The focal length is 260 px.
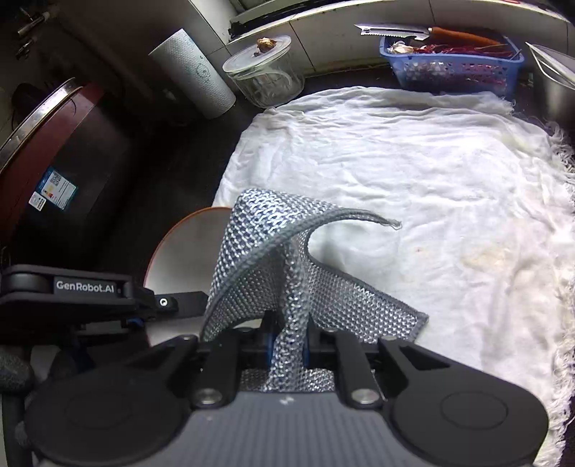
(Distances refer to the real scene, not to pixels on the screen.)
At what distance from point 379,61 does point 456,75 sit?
0.138 meters

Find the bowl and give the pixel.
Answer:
(191, 252)

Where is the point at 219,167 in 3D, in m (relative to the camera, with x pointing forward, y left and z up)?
(0.326, 0.087, 0.111)

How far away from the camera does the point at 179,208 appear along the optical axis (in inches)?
12.75

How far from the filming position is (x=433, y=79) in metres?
0.205

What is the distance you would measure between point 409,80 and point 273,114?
0.173 meters

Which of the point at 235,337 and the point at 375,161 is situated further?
the point at 375,161

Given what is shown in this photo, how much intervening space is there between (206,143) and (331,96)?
0.204 metres

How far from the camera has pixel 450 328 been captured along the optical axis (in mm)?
134

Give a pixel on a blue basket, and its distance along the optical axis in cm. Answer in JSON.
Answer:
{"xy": [453, 68], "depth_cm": 18.1}

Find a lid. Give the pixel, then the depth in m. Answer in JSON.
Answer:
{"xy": [245, 61], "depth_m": 0.291}

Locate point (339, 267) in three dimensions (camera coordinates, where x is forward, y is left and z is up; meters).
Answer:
(0.186, -0.037, -0.010)

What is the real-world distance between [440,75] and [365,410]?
0.296 metres

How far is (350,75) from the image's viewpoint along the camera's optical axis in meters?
0.303

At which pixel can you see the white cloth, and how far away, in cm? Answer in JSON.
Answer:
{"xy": [413, 180], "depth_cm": 19.1}

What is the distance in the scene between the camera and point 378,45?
26.5cm

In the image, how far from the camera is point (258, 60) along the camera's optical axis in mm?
272

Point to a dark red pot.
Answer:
(61, 151)

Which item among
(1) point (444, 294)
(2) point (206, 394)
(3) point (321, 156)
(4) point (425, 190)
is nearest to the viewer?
(2) point (206, 394)

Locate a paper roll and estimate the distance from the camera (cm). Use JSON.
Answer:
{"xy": [194, 72], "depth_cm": 34.0}

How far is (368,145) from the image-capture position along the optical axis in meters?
0.229

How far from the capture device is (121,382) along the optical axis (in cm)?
5.4

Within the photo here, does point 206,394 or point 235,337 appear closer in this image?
point 206,394
